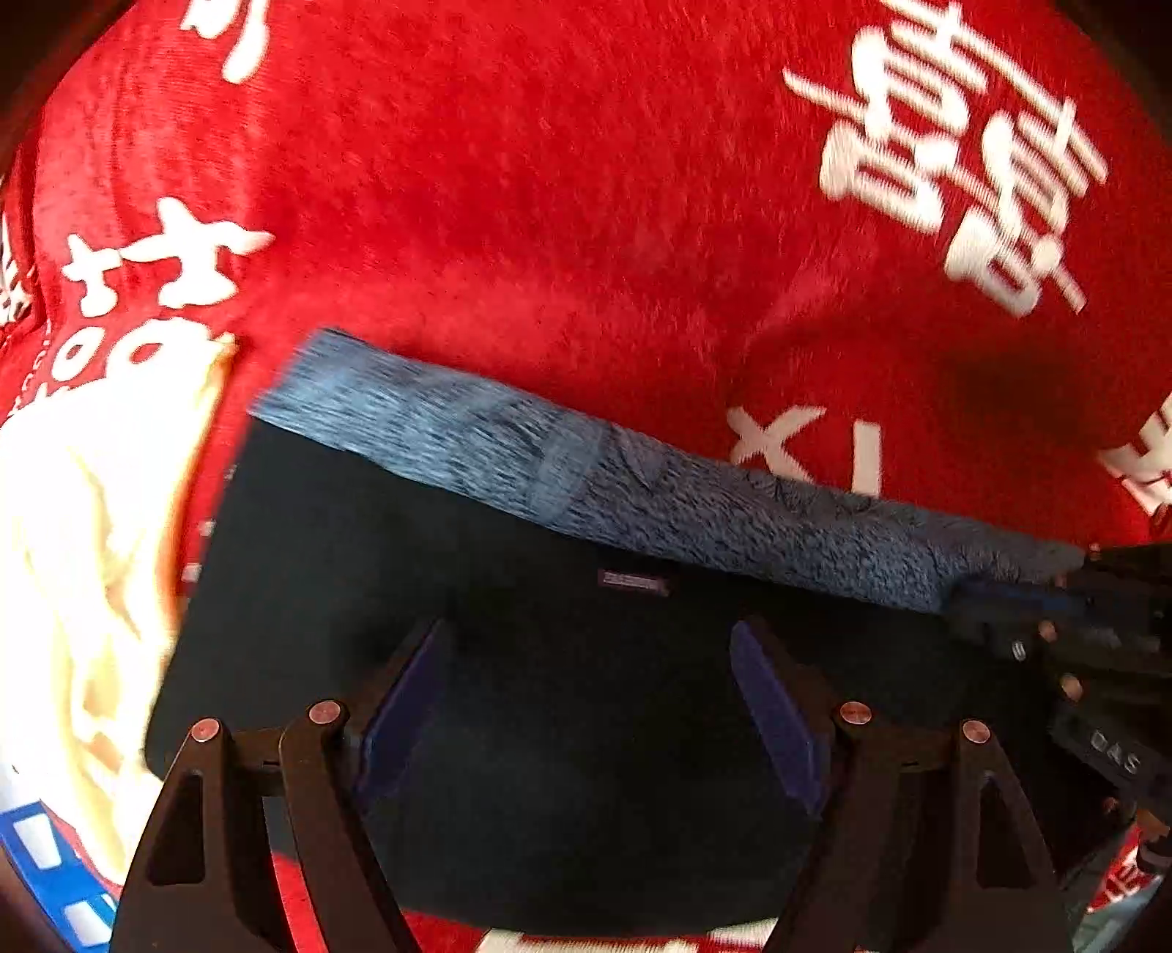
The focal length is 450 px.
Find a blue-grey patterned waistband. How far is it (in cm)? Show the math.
Pixel: (568, 471)
Opposite edges: (647, 554), (678, 451)
Apparent size = sqrt((678 - 647)^2 + (554 - 451)^2) = 108 px
Actual size: about 3.5 cm
Distance from the camera = focal length * actual size / apparent size = 450 * 3.5 / 108 = 14.6 cm
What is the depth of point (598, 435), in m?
0.142
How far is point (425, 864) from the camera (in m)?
0.096
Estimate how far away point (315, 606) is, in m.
0.124
